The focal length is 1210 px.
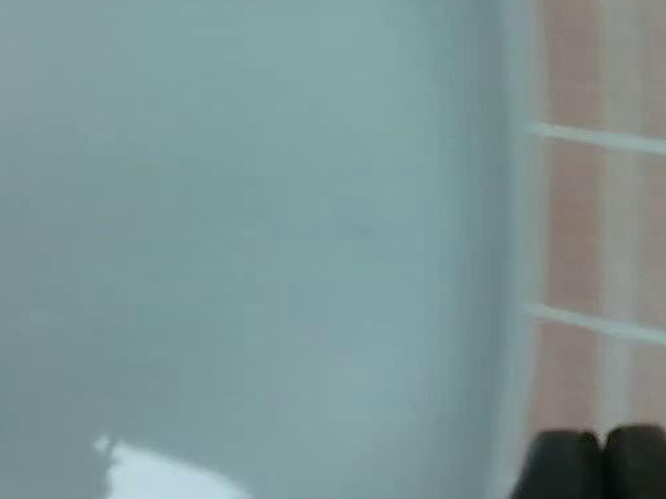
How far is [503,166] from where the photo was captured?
0.270m

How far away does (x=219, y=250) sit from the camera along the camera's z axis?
0.294 metres

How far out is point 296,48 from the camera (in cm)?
27.9

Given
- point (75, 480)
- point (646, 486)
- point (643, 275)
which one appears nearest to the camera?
point (646, 486)

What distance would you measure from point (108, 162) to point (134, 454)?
0.071 metres

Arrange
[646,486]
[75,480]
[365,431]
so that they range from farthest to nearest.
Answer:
[75,480]
[365,431]
[646,486]

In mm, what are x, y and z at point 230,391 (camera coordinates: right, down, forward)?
(-24, 34, 298)

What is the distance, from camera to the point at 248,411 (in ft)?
0.974

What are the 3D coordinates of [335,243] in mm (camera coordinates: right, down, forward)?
(1, -1, 282)

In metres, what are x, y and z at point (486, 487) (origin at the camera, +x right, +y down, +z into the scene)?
(0.036, 0.056, 0.284)

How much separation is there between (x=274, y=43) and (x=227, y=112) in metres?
0.020

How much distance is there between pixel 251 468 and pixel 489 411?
0.059 m

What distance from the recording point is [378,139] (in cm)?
27.6

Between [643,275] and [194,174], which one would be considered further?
[194,174]

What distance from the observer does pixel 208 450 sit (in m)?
0.302

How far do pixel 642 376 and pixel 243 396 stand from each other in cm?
9.5

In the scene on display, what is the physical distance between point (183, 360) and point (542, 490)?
20.8 centimetres

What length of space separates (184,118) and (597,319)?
0.107m

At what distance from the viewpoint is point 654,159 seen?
253mm

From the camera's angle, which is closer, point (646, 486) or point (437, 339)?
point (646, 486)

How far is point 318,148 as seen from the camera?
281 millimetres

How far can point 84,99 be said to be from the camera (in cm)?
30.3

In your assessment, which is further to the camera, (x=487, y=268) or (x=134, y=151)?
(x=134, y=151)
